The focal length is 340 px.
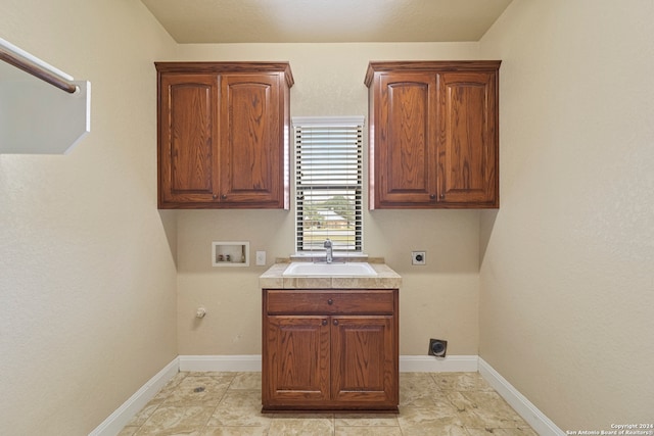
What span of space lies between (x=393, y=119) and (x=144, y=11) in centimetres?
188

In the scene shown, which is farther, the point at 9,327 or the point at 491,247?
the point at 491,247

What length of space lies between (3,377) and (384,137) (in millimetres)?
2358

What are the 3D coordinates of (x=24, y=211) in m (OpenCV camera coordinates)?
(-1.27, -0.03, 1.42)

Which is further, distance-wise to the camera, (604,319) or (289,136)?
(289,136)

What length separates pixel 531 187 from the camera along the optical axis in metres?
2.07

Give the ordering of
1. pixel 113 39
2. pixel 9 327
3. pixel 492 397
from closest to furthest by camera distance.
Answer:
pixel 9 327 < pixel 113 39 < pixel 492 397

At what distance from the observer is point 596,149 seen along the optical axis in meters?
1.58

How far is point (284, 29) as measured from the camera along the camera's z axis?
102 inches

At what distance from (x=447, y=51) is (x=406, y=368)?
2.65 m

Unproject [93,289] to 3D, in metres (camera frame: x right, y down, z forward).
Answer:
(-1.25, 0.38, 1.81)

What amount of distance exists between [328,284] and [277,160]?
0.97 metres

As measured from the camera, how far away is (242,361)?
9.25 ft

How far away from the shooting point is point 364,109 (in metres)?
2.81

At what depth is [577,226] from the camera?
1687 mm

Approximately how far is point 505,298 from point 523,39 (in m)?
1.72

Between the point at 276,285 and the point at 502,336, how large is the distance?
1.66 m

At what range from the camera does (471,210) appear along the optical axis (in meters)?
2.82

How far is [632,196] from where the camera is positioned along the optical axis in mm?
1398

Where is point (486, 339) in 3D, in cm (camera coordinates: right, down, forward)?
(126, 96, 267)

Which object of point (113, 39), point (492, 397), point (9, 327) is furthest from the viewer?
point (492, 397)

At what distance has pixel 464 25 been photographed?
2.55m

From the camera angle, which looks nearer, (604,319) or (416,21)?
(604,319)
